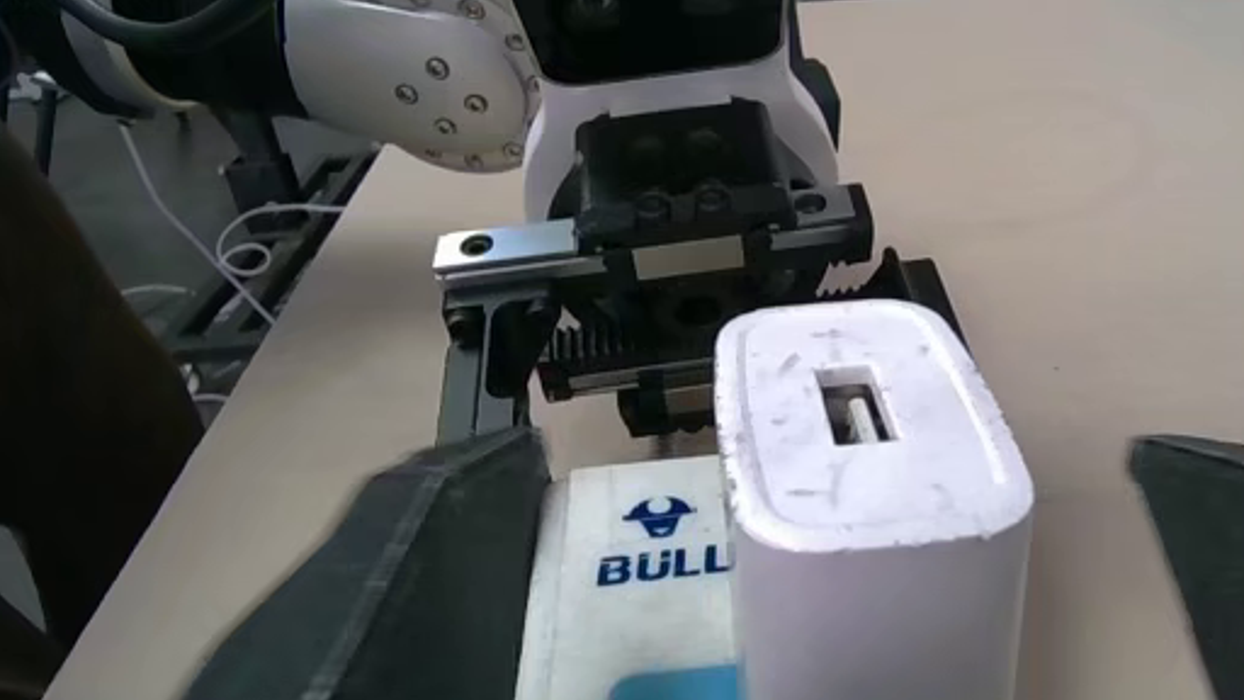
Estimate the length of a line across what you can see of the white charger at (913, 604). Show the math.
Physical size ≈ 2.4 cm
Edge pixels: (734, 620), (1024, 595)
Apparent size = √((1024 - 734)² + (620 - 595)²) = 291 px
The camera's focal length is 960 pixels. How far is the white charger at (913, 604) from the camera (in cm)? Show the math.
Distance = focal length × physical size / apparent size = 960 × 2.4 / 291 = 7.9 cm
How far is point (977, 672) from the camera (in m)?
0.08
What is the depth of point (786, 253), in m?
0.16
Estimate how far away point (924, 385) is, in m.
0.10
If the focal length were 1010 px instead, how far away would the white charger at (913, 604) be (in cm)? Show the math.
Distance = focal length × physical size / apparent size = 1010 × 2.4 / 291 = 8.3 cm
